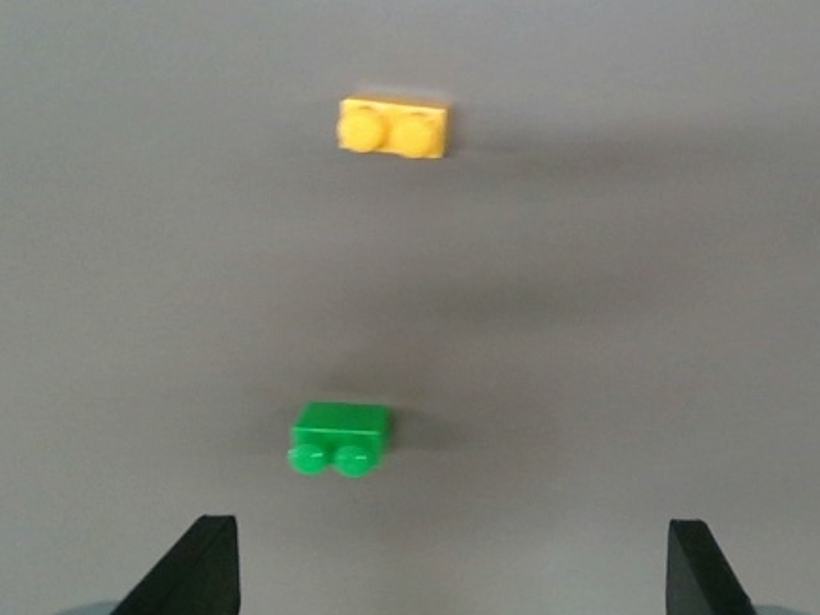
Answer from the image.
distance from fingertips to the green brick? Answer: 38.0 centimeters.
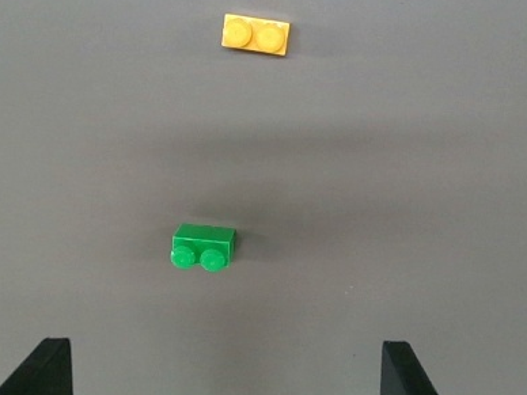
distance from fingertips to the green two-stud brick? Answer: 40.4 centimeters.
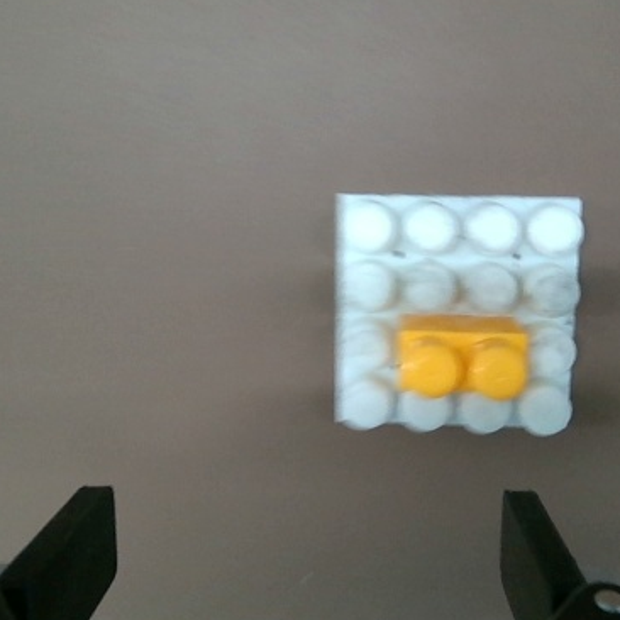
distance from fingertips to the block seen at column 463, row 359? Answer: 16.8 centimeters.
